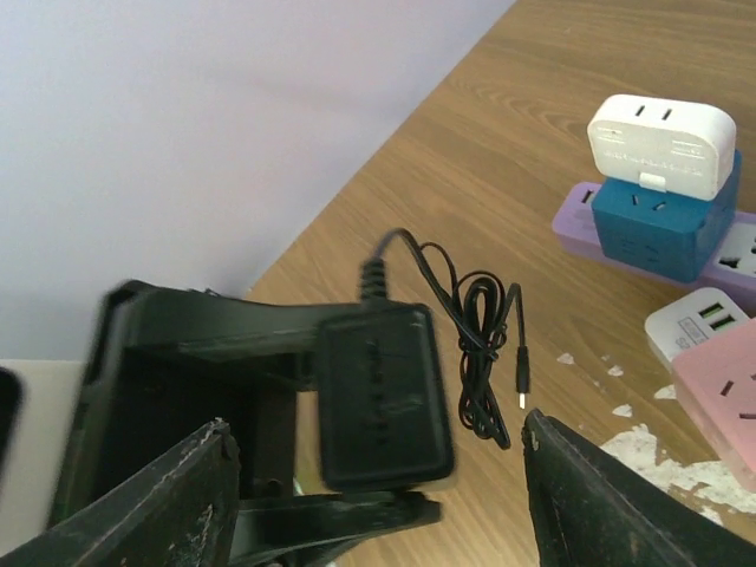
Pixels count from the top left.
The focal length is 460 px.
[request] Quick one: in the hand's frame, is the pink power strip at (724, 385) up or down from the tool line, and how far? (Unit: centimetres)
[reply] 5.9 cm down.
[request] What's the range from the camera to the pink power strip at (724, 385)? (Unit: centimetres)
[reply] 20.4 cm.
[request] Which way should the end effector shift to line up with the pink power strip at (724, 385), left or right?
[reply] Right.
